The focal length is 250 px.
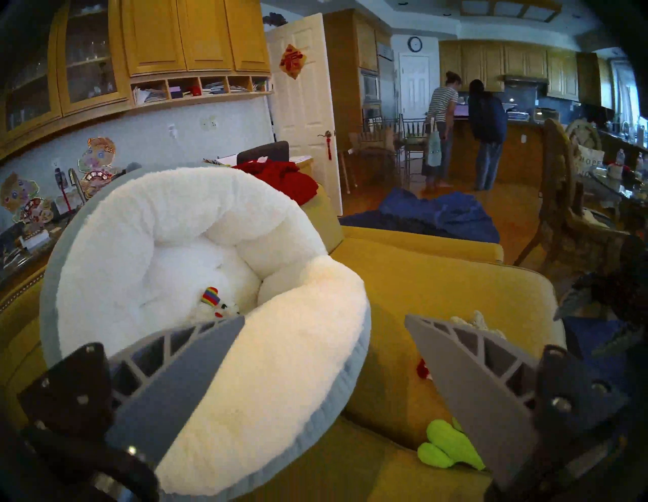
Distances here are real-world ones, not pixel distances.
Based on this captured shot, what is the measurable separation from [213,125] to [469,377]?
2.52 m

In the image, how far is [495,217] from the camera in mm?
2438

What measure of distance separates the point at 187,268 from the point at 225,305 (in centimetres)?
9.7

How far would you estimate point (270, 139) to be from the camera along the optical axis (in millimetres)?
2724

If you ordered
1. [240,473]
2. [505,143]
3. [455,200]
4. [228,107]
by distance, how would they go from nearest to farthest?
[240,473] → [228,107] → [455,200] → [505,143]

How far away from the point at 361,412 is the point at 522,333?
0.37 meters

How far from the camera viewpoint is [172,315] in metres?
0.38

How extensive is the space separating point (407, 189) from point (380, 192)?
0.39m

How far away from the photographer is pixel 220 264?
1.672ft

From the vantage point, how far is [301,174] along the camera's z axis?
0.84m

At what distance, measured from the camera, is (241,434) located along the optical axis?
0.20 metres

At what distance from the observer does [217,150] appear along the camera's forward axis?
7.011ft

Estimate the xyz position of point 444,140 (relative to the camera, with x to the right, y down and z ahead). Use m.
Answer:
(1.498, -1.382, 2.888)

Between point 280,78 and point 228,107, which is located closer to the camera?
point 228,107

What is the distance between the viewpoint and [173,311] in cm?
38.4

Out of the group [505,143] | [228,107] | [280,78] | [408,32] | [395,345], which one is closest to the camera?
[395,345]

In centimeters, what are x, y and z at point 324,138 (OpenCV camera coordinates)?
(0.2, -117.0, 248.5)

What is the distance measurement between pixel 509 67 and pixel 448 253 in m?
5.60

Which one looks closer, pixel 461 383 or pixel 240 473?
pixel 461 383

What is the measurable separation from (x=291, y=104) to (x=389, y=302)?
2.56 m

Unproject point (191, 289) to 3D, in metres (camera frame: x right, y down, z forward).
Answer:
(-0.234, 0.067, 0.417)

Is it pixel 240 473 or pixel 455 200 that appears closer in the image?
pixel 240 473

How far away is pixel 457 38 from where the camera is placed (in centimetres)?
398.3
